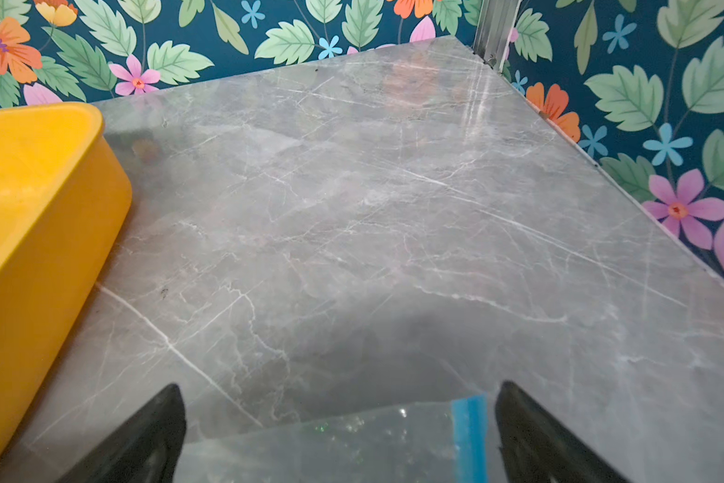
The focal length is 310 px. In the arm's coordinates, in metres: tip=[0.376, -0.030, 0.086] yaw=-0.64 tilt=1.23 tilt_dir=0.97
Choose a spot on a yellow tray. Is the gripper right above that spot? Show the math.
Yellow tray: at (2, 190)
Where the gripper would land: (347, 448)
Error right in the picture ≈ -0.293 m
Error up in the picture ≈ 0.174 m
Picture right, in the arm's axes = (cos(yaw), sin(yaw)) = (cos(-0.64), sin(-0.64)) = (0.802, -0.597)
Picture up, in the arm's axes = (-sin(yaw), cos(yaw)) = (0.597, 0.802)
Move = error right × picture right + error up × picture up = -0.293 × (0.802, -0.597) + 0.174 × (0.597, 0.802) = (-0.131, 0.314) m
New position = tip + move = (0.376, -0.030) + (-0.131, 0.314) = (0.245, 0.284) m
Length of the move = √((-0.131)² + 0.314²) = 0.340 m
Lined up (within 0.02 m)? 0.340 ≥ 0.02, so no
